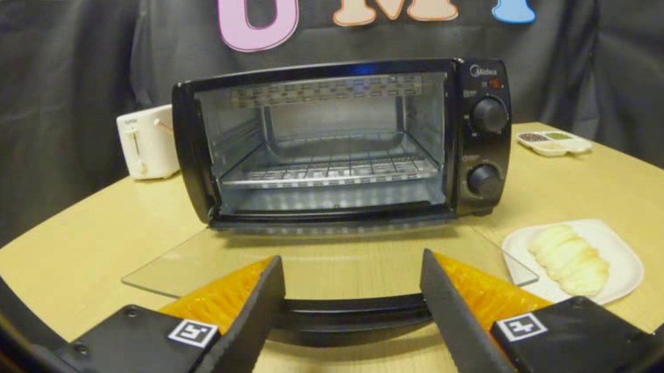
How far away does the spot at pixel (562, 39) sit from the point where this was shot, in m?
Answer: 0.572 m
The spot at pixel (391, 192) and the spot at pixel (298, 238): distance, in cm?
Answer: 13.4 cm
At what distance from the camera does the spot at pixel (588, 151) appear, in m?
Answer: 0.453 m
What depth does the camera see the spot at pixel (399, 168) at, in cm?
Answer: 36.5 cm
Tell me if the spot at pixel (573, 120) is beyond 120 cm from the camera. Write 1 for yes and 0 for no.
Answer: 0
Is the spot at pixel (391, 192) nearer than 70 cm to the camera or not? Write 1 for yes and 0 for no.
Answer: 1
